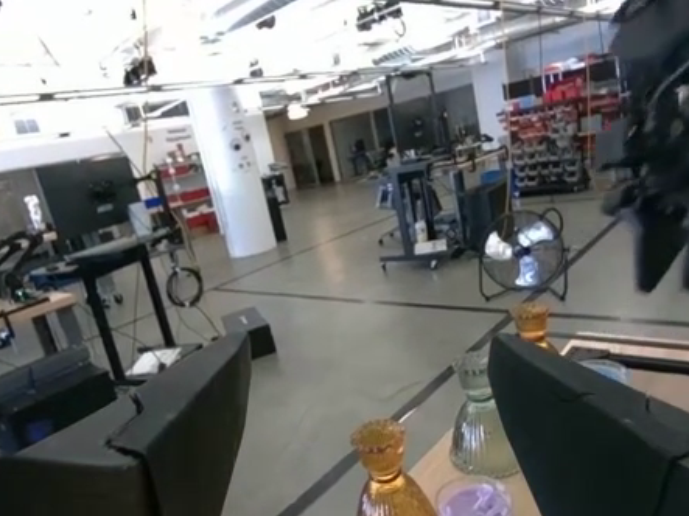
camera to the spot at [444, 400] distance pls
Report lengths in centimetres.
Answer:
Approx. 223.2 cm
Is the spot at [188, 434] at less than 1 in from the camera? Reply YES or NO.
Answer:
NO
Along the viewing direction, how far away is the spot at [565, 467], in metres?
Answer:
Approx. 0.080 m
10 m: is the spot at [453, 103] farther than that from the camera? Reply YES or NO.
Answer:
NO
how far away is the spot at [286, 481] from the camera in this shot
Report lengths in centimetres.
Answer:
Approx. 193.1 cm
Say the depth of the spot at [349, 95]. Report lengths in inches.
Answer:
Approx. 199.7 in
